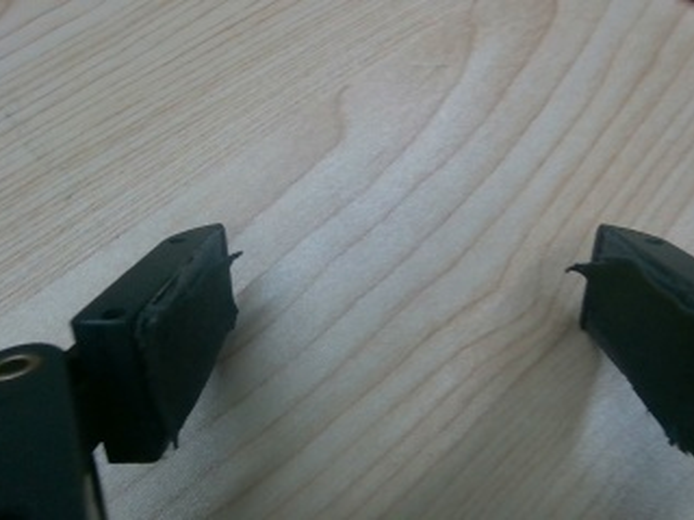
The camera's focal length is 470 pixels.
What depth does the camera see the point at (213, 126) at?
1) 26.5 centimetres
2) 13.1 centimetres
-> 2)
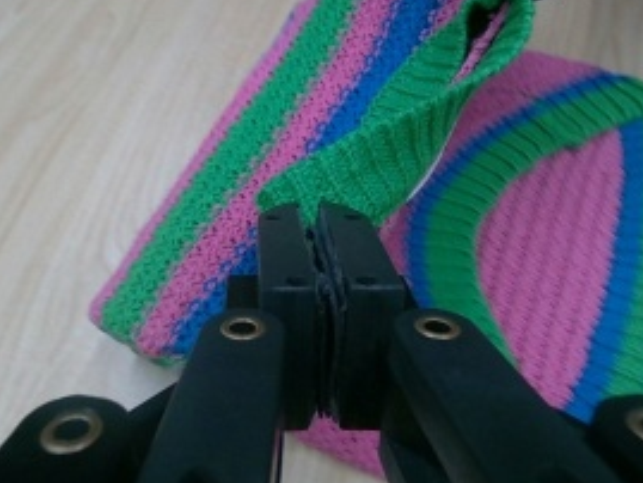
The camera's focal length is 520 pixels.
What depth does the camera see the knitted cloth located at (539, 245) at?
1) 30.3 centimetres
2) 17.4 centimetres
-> 2)
